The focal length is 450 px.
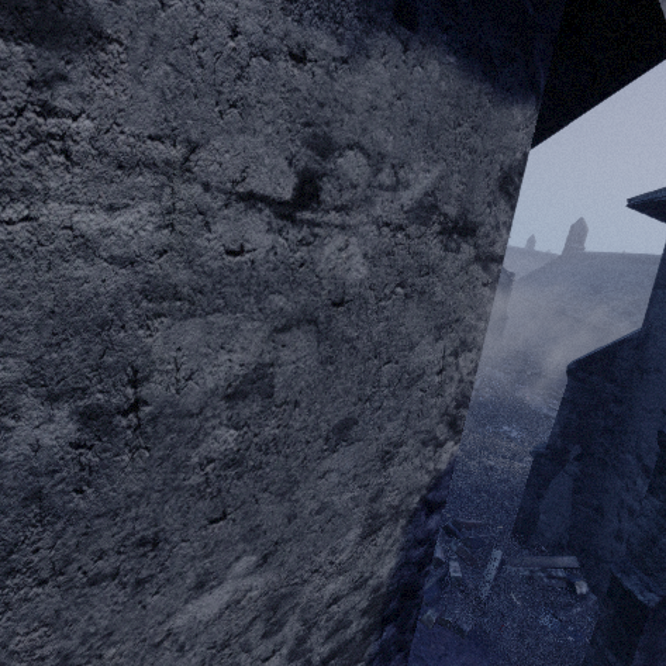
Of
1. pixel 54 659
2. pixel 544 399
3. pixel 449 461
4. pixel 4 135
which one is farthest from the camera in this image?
pixel 544 399

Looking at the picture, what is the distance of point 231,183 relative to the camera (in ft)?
4.87

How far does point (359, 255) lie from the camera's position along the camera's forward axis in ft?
6.54

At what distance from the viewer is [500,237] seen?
277 centimetres

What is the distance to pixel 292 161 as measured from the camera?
1.61m

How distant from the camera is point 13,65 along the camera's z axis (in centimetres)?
102

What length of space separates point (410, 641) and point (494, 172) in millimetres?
3263

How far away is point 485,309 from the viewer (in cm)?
288

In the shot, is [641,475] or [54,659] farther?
[641,475]

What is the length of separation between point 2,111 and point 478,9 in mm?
2084

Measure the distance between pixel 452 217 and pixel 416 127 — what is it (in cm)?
56

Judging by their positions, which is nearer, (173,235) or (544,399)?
(173,235)

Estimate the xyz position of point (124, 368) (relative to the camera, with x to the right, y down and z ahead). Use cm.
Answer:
(-66, 10, 144)

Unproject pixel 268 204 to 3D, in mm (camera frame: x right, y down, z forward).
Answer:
(-238, -473, 1604)

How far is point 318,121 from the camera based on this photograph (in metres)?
1.64

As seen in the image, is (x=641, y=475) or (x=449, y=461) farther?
(x=641, y=475)

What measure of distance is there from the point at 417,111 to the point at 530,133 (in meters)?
1.10

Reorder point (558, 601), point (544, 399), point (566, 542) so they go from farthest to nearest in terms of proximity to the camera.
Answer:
point (544, 399) → point (566, 542) → point (558, 601)

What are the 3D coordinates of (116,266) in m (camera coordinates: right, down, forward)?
(-0.65, -0.20, 1.32)

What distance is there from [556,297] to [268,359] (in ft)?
151

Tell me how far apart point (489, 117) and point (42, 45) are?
209cm

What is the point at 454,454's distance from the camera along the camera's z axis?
3128 mm

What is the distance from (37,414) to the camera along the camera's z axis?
4.29 ft
